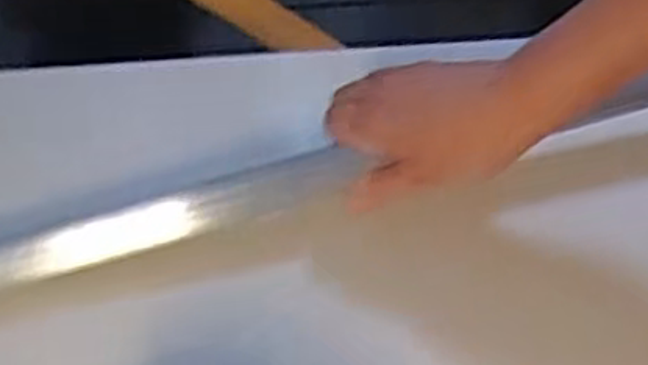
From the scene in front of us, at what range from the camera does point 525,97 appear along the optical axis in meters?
0.51

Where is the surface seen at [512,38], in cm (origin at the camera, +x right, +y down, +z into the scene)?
(12.9, -9.9, 66.9)

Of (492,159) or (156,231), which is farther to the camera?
(156,231)

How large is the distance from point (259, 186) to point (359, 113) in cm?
7.5

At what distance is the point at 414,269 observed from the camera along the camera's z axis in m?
0.59

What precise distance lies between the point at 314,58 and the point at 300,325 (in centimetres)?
19.6

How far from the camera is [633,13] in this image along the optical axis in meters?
0.47

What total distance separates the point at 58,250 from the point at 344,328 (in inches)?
6.89

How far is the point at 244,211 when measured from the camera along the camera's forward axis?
0.59 meters

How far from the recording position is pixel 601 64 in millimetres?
485

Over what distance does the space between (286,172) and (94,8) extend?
54.9cm

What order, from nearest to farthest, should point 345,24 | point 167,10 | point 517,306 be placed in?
1. point 517,306
2. point 345,24
3. point 167,10

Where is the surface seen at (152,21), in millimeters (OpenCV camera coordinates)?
(-188, -177, 1094)

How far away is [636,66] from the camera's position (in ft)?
1.58

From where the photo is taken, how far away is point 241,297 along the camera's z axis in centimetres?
59.6

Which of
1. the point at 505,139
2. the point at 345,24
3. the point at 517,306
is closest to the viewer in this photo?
the point at 505,139

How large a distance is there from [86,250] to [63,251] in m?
0.01

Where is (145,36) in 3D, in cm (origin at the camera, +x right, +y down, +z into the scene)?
(-19.6, -16.2, 110.5)

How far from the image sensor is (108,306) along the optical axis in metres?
0.60

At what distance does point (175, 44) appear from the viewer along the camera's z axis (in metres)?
1.11

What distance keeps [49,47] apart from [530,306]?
2.305 ft

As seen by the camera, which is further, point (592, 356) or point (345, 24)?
point (345, 24)

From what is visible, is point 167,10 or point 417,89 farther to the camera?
point 167,10
